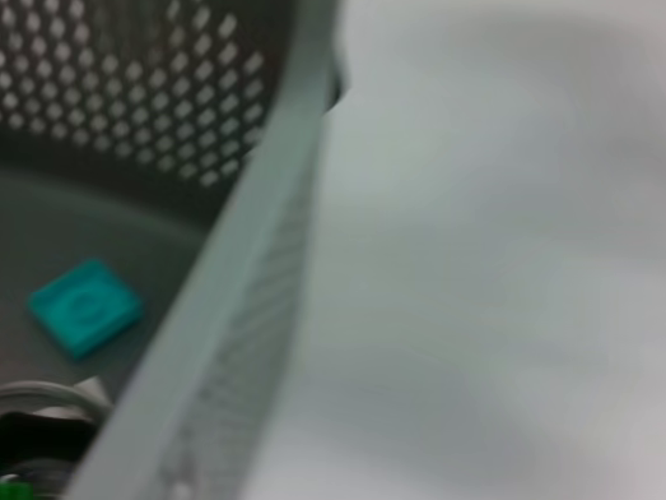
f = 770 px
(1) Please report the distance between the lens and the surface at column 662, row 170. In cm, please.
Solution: 37.5 centimetres
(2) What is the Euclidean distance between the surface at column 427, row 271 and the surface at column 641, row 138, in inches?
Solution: 5.4 inches
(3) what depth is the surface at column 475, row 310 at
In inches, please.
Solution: 12.7 inches
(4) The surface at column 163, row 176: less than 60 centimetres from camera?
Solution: yes
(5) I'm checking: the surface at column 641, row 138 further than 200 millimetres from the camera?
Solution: yes
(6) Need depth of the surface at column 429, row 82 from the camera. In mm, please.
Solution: 406 millimetres
